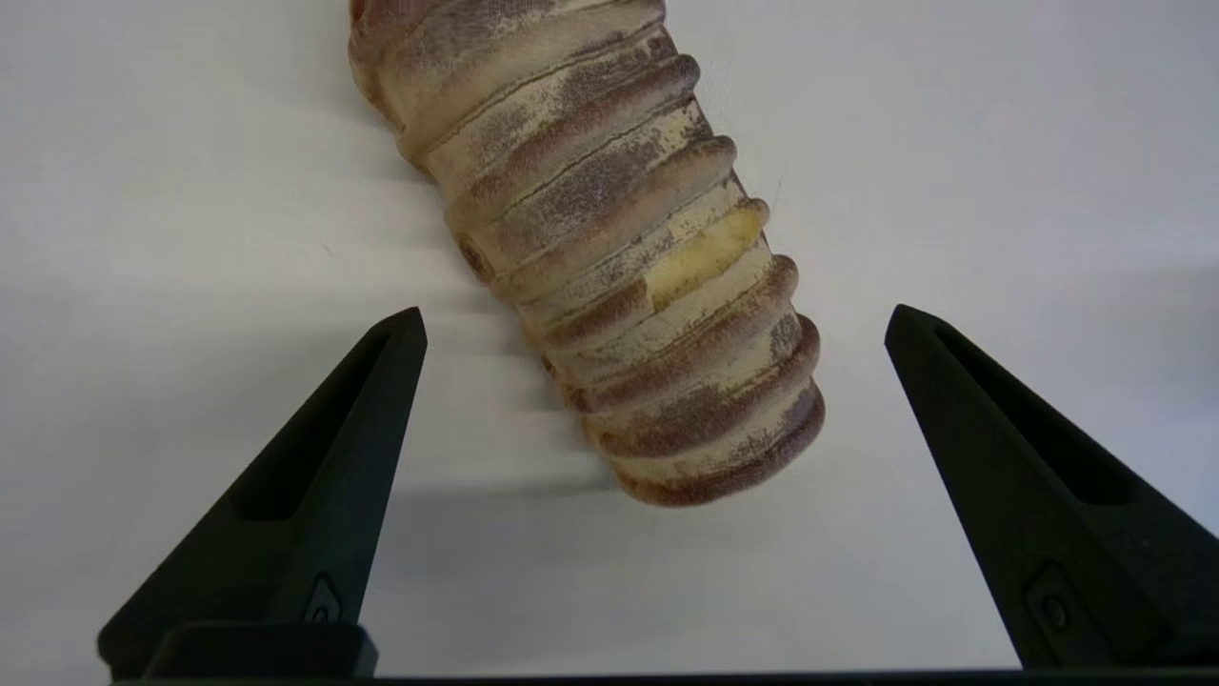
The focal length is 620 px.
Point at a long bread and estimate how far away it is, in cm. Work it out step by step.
Pixel: (609, 258)
Edge pixels: (486, 285), (724, 136)
Size in pixels = sqrt((724 - 486)^2 + (285 - 136)^2) = 281 px
Actual size: about 6.2 cm
Distance from the camera = focal length * actual size / size in pixels = 620 * 6.2 / 281 = 13.7 cm
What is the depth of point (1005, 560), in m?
0.085
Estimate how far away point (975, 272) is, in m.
0.228
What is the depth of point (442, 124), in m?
0.121
